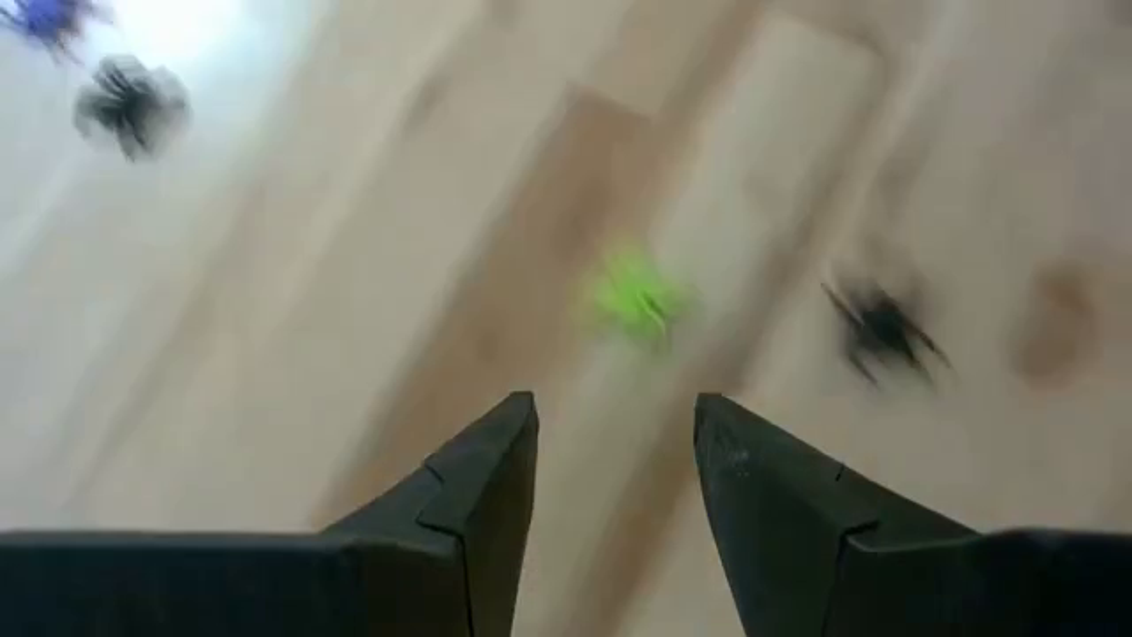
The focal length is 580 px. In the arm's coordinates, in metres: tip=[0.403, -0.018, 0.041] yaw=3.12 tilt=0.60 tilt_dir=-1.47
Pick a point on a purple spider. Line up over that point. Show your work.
Purple spider: at (53, 32)
Where the gripper would land: (622, 436)
Gap right in the picture ≈ -0.196 m
Gap up in the picture ≈ 0.141 m
Picture right, in the arm's axes = (cos(yaw), sin(yaw)) = (cos(3.12), sin(3.12)) = (-1.000, 0.022)
Picture up, in the arm's axes = (-sin(yaw), cos(yaw)) = (-0.022, -1.000)
Move = gap right × picture right + gap up × picture up = -0.196 × (-1.000, 0.022) + 0.141 × (-0.022, -1.000) = (0.193, -0.145) m
Goal = tip + move = (0.403, -0.018) + (0.193, -0.145) = (0.596, -0.163) m
Length of the move = √(0.193² + (-0.145)²) = 0.241 m
Lined up before the move (within 0.02 m)? 0.241 ≥ 0.02, so no
